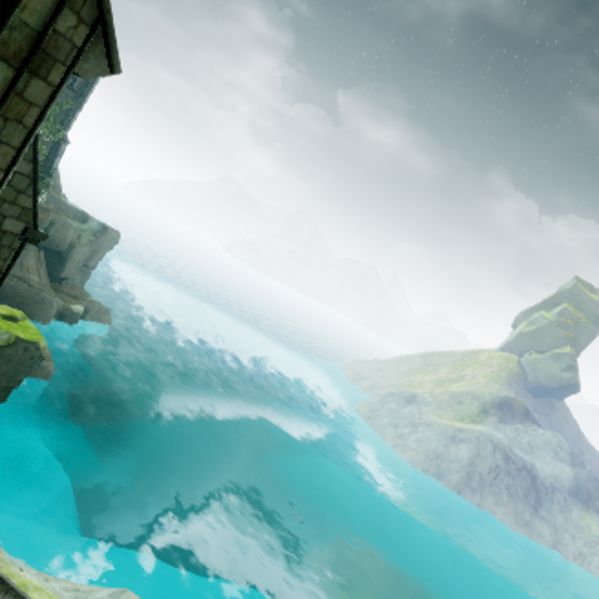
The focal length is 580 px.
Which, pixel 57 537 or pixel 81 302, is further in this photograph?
pixel 81 302

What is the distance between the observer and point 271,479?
134ft

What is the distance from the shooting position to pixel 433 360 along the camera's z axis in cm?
7586

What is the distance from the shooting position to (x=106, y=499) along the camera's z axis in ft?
98.8

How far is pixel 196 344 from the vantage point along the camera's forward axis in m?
78.0

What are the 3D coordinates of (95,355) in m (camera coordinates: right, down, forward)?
(-20.18, 5.35, 61.86)

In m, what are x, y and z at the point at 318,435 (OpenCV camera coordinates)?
(1.92, 11.49, 51.25)

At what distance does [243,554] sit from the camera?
119ft

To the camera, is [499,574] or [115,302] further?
[115,302]

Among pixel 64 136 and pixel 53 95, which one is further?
pixel 64 136

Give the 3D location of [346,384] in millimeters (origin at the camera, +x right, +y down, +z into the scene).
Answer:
(6013, 10080, 71753)

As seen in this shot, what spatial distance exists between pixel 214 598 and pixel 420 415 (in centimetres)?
3560

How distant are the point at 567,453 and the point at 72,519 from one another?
44.1 m

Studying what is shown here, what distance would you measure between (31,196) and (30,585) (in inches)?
292

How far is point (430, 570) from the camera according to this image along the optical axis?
36.1 meters

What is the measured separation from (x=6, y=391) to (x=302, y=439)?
3378 centimetres

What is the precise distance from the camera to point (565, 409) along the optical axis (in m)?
69.7

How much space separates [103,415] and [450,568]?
24.3m

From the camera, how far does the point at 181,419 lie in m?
49.7

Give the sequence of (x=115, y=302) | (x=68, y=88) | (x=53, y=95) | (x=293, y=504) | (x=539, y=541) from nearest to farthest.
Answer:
1. (x=53, y=95)
2. (x=68, y=88)
3. (x=293, y=504)
4. (x=539, y=541)
5. (x=115, y=302)

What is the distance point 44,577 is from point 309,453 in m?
33.8

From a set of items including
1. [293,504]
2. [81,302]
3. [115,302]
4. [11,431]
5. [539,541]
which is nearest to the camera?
[11,431]

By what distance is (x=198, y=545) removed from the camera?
32668 mm
